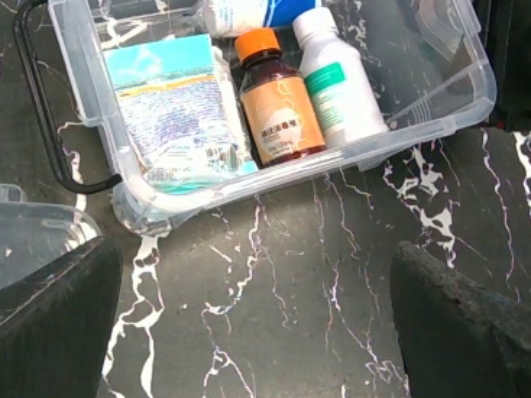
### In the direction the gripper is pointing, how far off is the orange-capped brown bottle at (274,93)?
Counting only the direction the gripper points, the orange-capped brown bottle at (274,93) is ahead of the jaw tips by 7.8 inches.

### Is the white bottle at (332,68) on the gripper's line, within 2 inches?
no

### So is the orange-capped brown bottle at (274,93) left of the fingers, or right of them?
To line up with the orange-capped brown bottle at (274,93), the gripper must shift right.

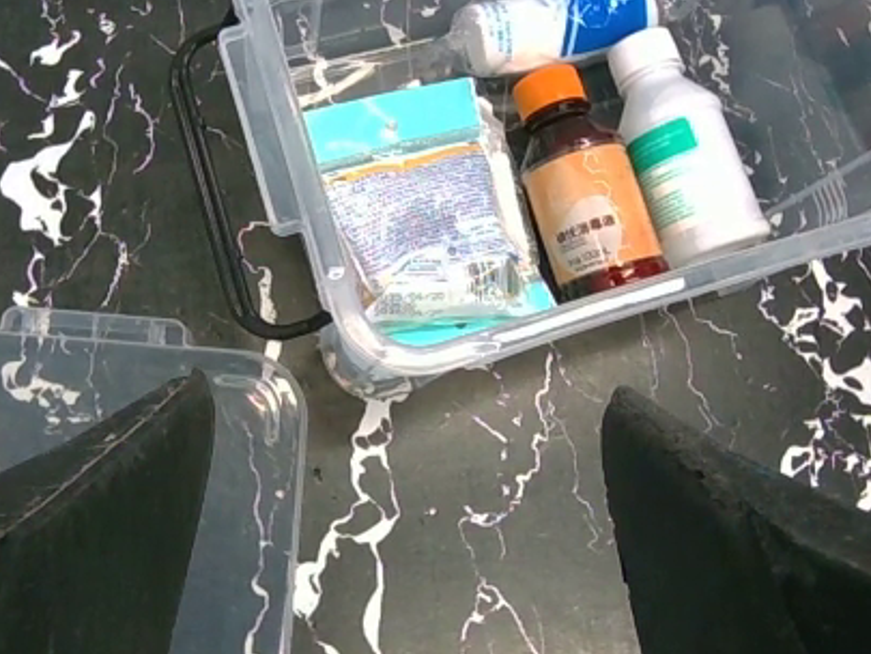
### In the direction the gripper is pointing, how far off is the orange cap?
Counting only the direction the gripper points, the orange cap is ahead of the jaw tips by 8.3 inches.

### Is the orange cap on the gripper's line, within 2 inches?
no

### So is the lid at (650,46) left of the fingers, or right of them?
To line up with the lid at (650,46), the gripper must shift right.

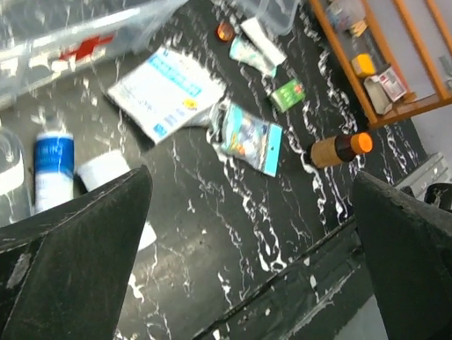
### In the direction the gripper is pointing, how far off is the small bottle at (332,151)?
Counting only the direction the gripper points, the small bottle at (332,151) is ahead of the jaw tips by 9.0 inches.

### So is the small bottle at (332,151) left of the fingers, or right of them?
To line up with the small bottle at (332,151), the gripper must shift right.

